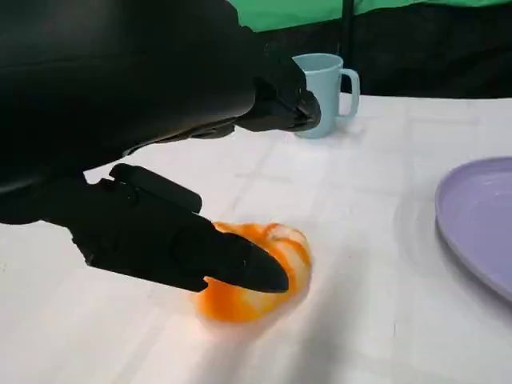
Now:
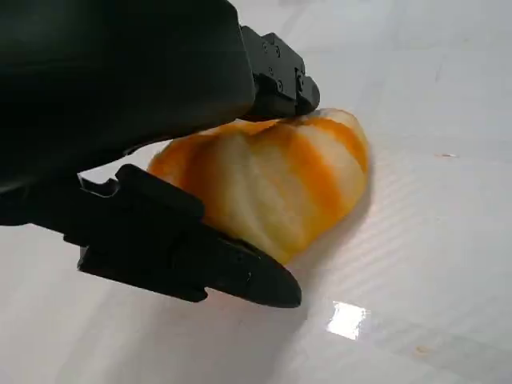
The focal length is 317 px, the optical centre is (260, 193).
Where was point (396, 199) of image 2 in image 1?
[321, 276]
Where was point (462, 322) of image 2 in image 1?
[348, 340]
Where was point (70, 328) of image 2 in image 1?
[113, 348]
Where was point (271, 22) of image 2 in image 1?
[249, 147]
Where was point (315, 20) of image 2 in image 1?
[279, 153]
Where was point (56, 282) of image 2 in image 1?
[95, 317]
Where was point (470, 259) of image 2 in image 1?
[354, 310]
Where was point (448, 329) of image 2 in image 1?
[341, 343]
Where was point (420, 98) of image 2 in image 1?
[338, 219]
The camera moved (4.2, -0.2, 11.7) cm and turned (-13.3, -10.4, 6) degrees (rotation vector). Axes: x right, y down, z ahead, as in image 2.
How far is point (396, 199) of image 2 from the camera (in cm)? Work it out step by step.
In image 1: (321, 276)
Lens distortion: small
With the camera's turn undone = (321, 276) rotated by (13.3, 10.4, -6) degrees = (386, 193)
Disparity in x = 386 - 396 = -10 px
Pixels from centre = 386 - 260 = 126 px
Depth = (focal length × move right - pixels from centre × move ahead) / disparity = (317 × 4.2 - 126 × 11.7) / (-10) = (1331.4 - 1474.2) / (-10) = -142.8 / (-10) = 14.3 cm
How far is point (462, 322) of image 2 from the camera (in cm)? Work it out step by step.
In image 1: (348, 340)
Lens distortion: small
With the camera's turn undone = (348, 340) rotated by (13.3, 10.4, -6) degrees = (416, 252)
Disparity in y = 252 - 322 = -70 px
Pixels from centre = 252 - 193 = 59 px
Depth = (focal length × move down - pixels from centre × move ahead) / disparity = (317 × (-0.2) - 59 × 11.7) / (-70) = (-63.4 - 690.3) / (-70) = -753.7 / (-70) = 10.8 cm
